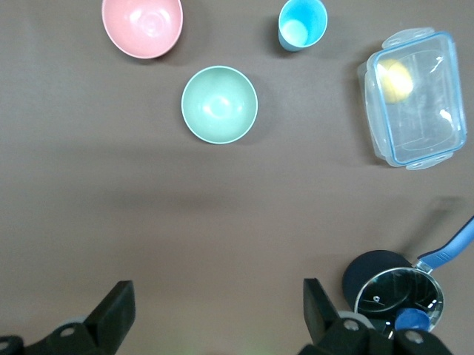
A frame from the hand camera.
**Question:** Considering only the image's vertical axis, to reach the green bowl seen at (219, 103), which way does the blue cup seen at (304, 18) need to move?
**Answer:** down

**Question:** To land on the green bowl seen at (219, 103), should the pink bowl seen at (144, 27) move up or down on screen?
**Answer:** down

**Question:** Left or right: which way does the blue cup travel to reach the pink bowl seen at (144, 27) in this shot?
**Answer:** left

